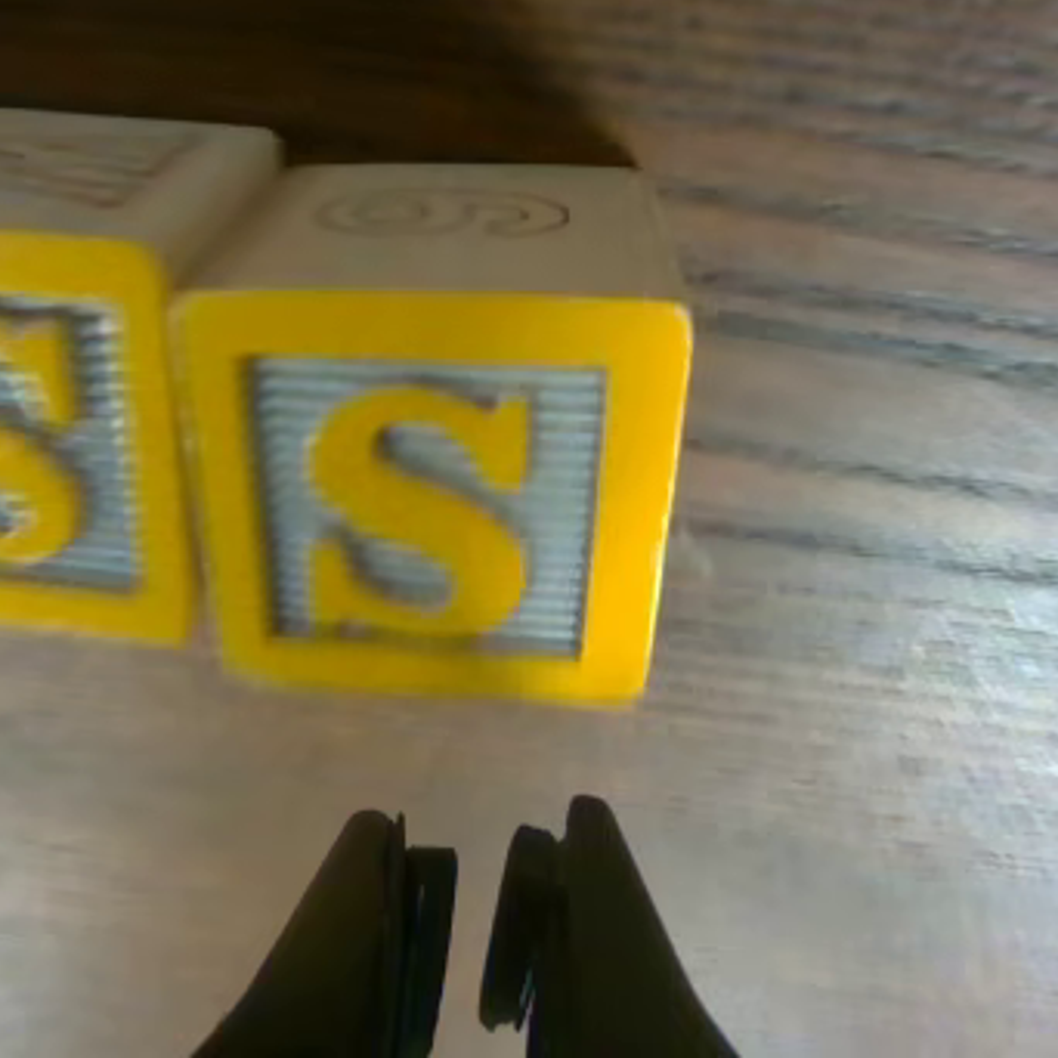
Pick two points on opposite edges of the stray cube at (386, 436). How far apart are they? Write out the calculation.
Physical span: about 3.0 cm
Opposite edges: (196, 436), (679, 436)
Span in pixels = 679 - 196 = 483 px
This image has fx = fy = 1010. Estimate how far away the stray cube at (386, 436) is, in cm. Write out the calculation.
Depth = focal length * physical span / span in pixels = 1010 * 3.0 / 483 = 6.3 cm
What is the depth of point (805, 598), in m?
0.101
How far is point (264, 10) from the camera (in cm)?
7.8
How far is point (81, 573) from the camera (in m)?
0.071
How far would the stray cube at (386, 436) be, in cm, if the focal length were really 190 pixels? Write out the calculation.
Depth = focal length * physical span / span in pixels = 190 * 3.0 / 483 = 1.2 cm
